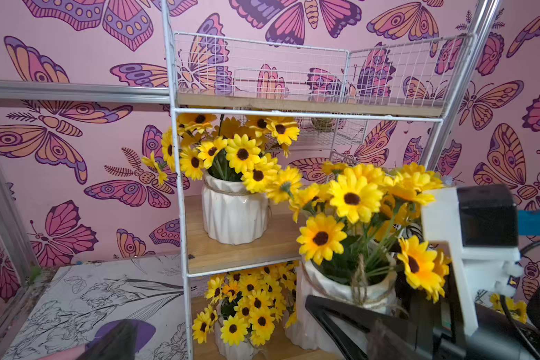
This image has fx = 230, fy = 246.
* **the sunflower pot at (233,209) width across:** 8.4 cm.
* **the rack at (399,80) vs the sunflower pot at (233,209) nearer:** The sunflower pot.
